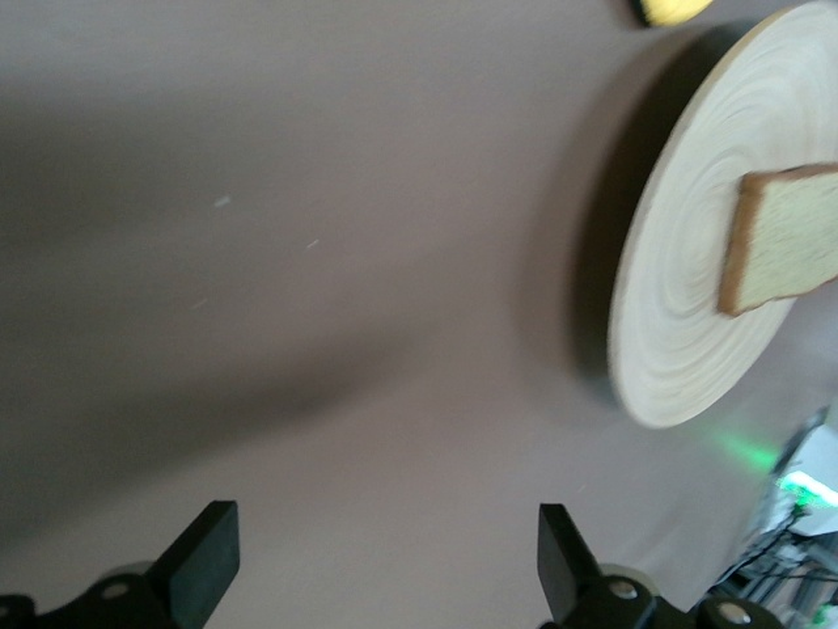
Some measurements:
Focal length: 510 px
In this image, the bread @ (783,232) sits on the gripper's right.
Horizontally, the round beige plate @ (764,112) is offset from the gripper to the right.
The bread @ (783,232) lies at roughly 15 in from the camera.
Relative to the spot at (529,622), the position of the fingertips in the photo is higher.
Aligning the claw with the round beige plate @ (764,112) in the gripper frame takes 9 in right and 7 in up.
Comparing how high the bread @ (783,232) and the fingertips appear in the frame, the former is higher.
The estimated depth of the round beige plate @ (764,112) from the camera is 13 in.
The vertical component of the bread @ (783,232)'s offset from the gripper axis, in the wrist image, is 4 in up.
